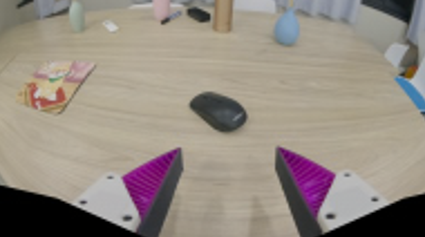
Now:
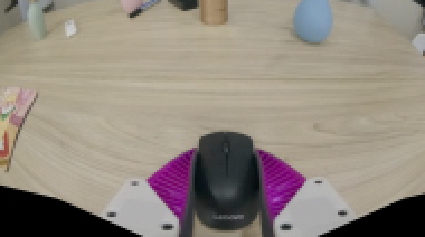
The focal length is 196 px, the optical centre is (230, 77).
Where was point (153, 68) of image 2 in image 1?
[188, 52]
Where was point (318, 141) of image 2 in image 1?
[282, 88]
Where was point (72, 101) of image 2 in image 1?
[134, 66]
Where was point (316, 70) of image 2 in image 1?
[285, 59]
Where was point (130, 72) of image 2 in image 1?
[174, 54]
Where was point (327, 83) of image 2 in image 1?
[291, 65]
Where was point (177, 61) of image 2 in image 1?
[202, 50]
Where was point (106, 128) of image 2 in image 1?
[164, 78]
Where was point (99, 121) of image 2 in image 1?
[159, 75]
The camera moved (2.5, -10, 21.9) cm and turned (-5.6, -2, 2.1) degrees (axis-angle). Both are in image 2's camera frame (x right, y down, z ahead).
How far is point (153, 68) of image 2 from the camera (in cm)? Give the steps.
In image 1: (188, 52)
Lens distortion: too large to triangulate
Depth ≈ 30.5 cm
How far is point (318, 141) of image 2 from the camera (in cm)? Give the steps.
In image 1: (282, 88)
Lens distortion: too large to triangulate
Depth ≈ 21.3 cm
